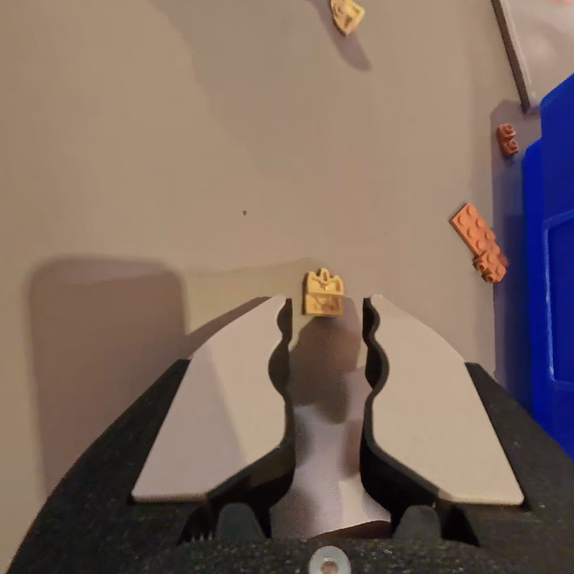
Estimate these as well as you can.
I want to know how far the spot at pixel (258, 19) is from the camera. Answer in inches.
6.7
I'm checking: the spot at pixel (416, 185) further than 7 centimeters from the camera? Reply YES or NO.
YES
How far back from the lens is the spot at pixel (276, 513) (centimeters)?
13.5
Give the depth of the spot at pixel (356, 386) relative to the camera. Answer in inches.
6.0
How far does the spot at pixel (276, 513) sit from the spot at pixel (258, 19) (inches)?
8.3
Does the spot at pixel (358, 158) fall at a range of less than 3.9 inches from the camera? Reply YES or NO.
NO
